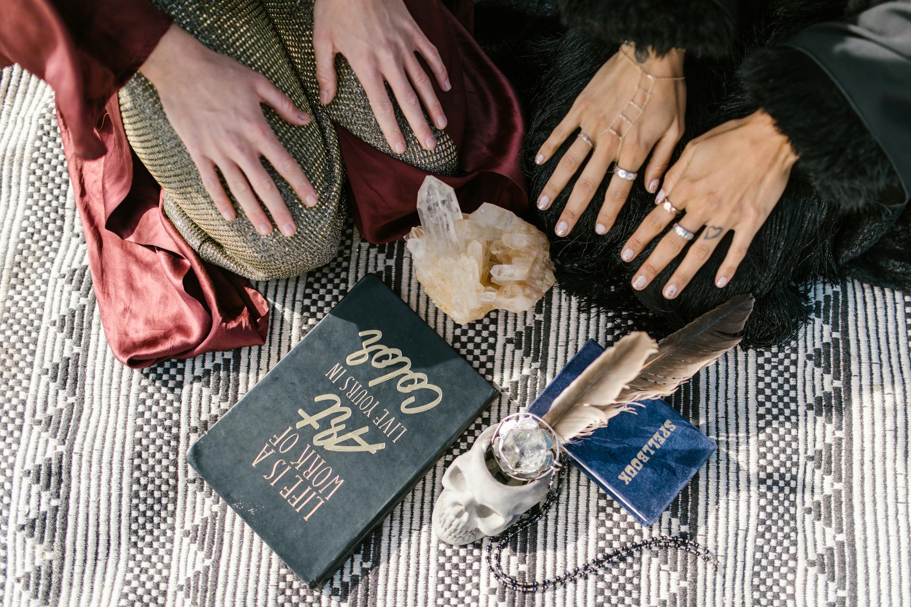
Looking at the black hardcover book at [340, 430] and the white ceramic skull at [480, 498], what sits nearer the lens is the white ceramic skull.
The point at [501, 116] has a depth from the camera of 0.621 metres.
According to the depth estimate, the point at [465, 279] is 0.590 metres from the camera.
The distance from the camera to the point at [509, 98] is 0.622 metres.
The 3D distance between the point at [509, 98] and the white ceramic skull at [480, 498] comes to 0.342 metres.
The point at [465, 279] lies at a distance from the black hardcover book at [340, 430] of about 0.167 metres.
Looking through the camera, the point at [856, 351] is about 0.627 metres away.
